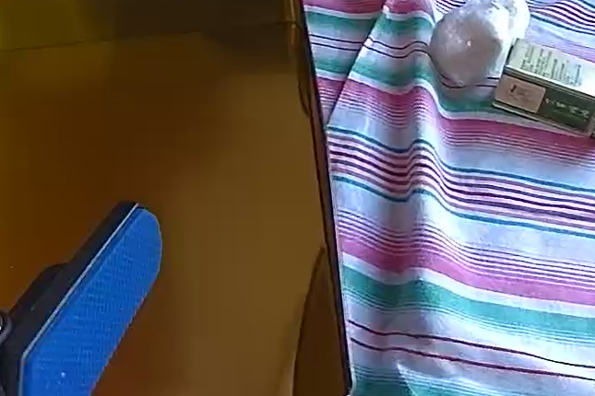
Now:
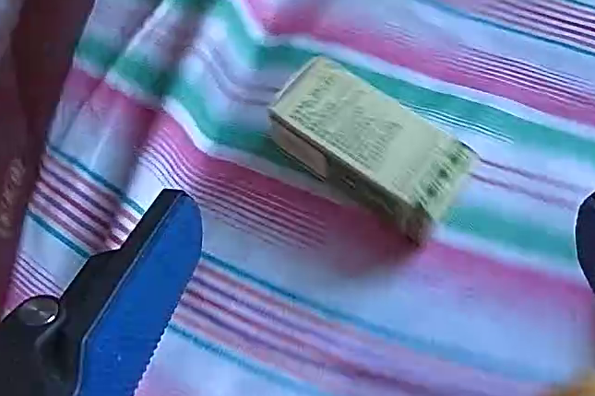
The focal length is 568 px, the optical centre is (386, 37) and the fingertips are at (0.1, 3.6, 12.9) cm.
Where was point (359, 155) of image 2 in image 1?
[569, 83]
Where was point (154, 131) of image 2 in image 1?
[417, 100]
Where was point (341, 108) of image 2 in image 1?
[546, 60]
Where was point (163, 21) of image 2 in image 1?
[378, 40]
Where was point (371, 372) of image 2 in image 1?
out of view
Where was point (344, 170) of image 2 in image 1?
[561, 96]
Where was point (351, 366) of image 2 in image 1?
out of view
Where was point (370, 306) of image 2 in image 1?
out of view
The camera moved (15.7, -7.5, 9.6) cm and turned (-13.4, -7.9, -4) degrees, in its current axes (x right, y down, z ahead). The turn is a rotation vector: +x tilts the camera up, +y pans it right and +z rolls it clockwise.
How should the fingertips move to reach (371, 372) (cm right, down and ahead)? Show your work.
In image 1: out of view, so can't triangulate
Estimated depth ≈ 17.2 cm
Right of the camera ≈ -0.5 cm
Down from the camera ≈ 11.6 cm
Offset = (right, down, depth) - fingertips = (-0.5, 11.6, 17.2) - (0.1, 3.6, 12.9) = (-0.6, 8.0, 4.3) cm
Between the fingers? no
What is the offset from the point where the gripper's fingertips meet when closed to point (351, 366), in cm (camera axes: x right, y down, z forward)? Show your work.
In image 1: out of view, so can't triangulate
Estimated depth ≈ 17.3 cm
Right of the camera ≈ -1.2 cm
Down from the camera ≈ 11.4 cm
Offset = (right, down, depth) - fingertips = (-1.2, 11.4, 17.3) - (0.1, 3.6, 12.9) = (-1.3, 7.8, 4.4) cm
Between the fingers? no
